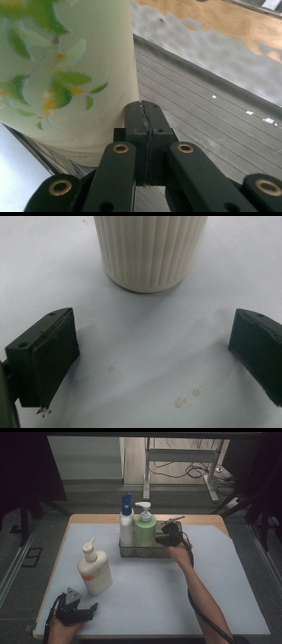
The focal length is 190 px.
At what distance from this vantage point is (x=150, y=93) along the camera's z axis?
189mm

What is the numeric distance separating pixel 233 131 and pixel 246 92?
0.139 feet

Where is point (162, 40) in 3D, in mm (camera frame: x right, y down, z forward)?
(22, -70, 206)

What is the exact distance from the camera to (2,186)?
15.6 cm

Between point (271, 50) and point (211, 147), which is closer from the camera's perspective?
point (271, 50)

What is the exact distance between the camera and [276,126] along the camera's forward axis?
0.170 metres

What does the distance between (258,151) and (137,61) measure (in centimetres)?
13.7

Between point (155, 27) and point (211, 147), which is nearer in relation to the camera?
point (211, 147)

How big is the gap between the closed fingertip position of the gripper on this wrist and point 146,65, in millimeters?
104

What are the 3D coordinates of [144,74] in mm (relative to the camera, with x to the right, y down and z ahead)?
(4, -32, 199)

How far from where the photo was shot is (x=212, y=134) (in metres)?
0.169

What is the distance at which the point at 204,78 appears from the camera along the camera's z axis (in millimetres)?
193

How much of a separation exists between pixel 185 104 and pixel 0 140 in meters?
0.182

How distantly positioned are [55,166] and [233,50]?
0.590 ft

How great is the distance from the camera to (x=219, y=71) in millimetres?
191

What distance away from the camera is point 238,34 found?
0.490 ft

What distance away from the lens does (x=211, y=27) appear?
159 millimetres

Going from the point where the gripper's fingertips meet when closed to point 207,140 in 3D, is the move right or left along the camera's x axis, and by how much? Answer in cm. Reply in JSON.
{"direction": "right", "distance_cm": 5.7}

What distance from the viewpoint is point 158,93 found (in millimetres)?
189

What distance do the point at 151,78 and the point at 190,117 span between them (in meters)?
0.054

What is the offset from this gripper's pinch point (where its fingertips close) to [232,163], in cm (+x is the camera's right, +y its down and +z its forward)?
(7.3, 3.9, 4.5)

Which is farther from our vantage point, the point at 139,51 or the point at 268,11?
the point at 139,51

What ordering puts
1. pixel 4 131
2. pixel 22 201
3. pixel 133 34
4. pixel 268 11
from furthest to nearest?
1. pixel 133 34
2. pixel 4 131
3. pixel 22 201
4. pixel 268 11

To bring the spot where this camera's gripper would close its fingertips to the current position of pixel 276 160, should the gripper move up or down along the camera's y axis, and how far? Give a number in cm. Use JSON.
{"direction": "down", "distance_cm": 3.6}

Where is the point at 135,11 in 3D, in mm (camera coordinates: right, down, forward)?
(-6, -98, 197)

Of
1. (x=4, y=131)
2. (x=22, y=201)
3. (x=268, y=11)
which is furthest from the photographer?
(x=4, y=131)

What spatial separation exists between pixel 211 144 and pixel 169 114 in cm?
4.3
